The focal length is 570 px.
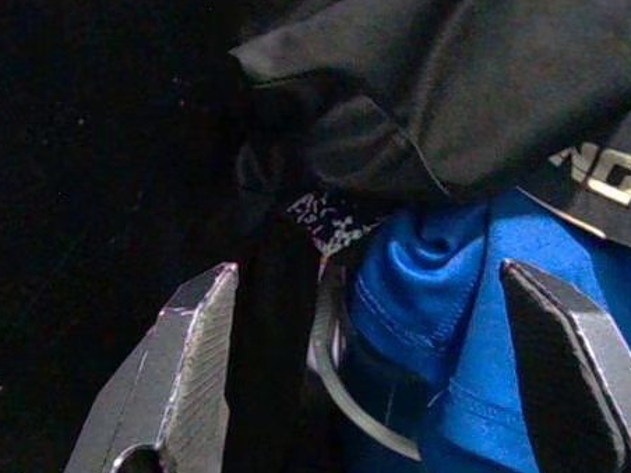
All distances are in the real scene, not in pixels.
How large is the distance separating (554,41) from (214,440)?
184 mm

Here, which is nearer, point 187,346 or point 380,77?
point 187,346

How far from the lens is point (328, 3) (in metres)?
0.244

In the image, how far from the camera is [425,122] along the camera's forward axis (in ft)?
0.685

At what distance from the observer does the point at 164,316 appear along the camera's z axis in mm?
89

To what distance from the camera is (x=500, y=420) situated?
19.9 centimetres

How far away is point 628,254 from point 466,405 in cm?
8.3

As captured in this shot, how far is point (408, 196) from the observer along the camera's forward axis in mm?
217

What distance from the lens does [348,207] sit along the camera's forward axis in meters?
0.240

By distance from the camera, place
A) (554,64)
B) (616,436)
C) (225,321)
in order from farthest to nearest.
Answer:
1. (554,64)
2. (225,321)
3. (616,436)

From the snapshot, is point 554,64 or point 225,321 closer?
point 225,321

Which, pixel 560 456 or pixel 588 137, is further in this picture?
pixel 588 137

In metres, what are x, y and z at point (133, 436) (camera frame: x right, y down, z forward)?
(-0.023, 0.025, 0.071)

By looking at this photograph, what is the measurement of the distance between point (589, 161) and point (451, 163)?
50 millimetres

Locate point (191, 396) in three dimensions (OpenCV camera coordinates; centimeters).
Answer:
(-1.8, 2.3, 8.1)

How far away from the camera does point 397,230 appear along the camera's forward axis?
22.3 centimetres

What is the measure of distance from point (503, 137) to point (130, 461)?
173mm

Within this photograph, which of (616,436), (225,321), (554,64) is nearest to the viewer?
(616,436)

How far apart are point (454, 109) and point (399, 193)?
37mm

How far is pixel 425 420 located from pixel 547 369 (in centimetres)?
14.5

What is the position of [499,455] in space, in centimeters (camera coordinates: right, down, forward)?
(6.3, 7.5, 19.8)

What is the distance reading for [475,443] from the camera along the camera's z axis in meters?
0.202

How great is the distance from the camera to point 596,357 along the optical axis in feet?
0.265
